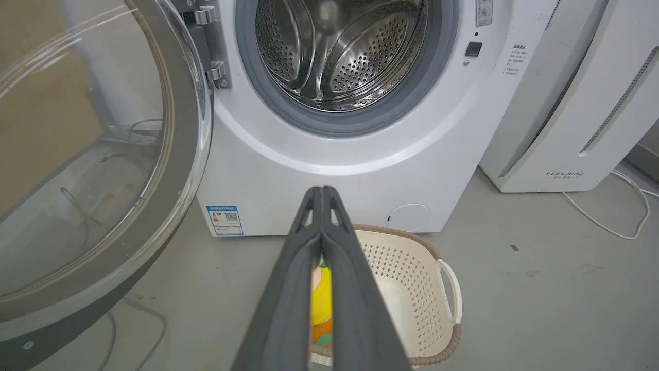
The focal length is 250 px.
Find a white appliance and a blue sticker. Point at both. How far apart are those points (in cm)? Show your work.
White appliance: at (582, 112), depth ≈ 63.3 cm
Blue sticker: at (223, 214), depth ≈ 59.3 cm
Offset in the image plane ≈ 96.9 cm
Depth offset = 63.3 - 59.3 = 4.0 cm
Straight-line distance = sqrt(offset in the image plane^2 + depth offset^2) = sqrt(96.9^2 + 4.0^2) = 97.0 cm
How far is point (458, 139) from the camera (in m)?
0.488
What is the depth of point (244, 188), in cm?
54.4
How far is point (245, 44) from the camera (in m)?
0.385
